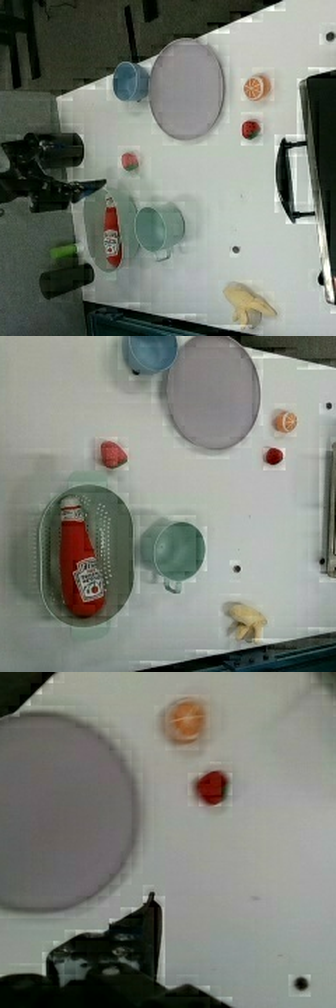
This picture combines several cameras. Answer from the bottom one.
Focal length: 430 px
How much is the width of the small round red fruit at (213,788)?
0.035 meters
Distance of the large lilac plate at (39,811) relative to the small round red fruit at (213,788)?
0.221 meters
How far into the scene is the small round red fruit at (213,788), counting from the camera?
0.543 meters
